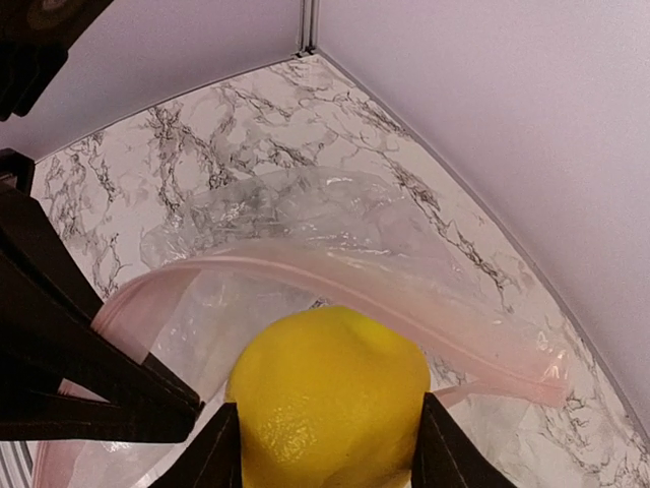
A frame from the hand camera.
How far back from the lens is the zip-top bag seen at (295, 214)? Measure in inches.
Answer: Approximately 18.2 in
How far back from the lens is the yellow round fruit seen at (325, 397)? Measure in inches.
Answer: Approximately 3.1 in
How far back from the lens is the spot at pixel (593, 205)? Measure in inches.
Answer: Approximately 13.4 in
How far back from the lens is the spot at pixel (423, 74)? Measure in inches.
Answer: Approximately 20.0 in
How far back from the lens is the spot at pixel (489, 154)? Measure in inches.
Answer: Approximately 18.3 in
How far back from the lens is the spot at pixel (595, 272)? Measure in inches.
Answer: Approximately 14.4 in
